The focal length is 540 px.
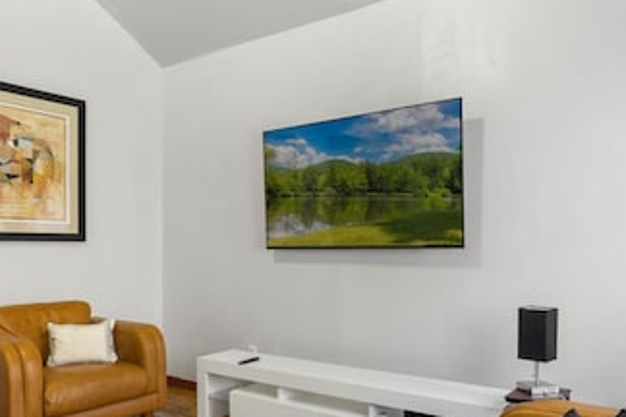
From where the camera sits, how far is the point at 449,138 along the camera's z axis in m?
3.21

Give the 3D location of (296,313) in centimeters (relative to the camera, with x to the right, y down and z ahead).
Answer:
(-12, 79, 393)

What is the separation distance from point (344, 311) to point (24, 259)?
234 cm

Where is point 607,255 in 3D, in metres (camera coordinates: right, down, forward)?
(1.55, 0.26, 2.79)

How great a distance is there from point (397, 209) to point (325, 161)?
65 cm

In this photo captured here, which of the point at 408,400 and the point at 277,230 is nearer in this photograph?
the point at 408,400

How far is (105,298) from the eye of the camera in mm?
4382

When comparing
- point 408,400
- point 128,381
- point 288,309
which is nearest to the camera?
point 408,400

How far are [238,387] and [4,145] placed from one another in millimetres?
2340

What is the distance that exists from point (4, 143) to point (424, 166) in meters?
2.87

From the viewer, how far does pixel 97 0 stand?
4.43 meters

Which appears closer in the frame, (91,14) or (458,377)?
(458,377)

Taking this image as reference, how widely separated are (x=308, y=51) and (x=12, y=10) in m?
2.08

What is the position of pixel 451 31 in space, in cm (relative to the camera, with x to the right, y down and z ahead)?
(85, -106, 338)

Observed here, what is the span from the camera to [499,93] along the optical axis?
3.18 metres

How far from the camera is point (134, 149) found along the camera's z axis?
4657mm

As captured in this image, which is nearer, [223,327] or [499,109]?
[499,109]

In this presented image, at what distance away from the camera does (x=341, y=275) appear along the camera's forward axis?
3.75m

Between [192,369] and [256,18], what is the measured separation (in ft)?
9.46

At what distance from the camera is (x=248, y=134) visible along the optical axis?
4308mm

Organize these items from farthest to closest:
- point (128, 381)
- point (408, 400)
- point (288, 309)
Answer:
point (288, 309), point (128, 381), point (408, 400)

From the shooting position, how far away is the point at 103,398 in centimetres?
314

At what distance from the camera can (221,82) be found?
4498 mm
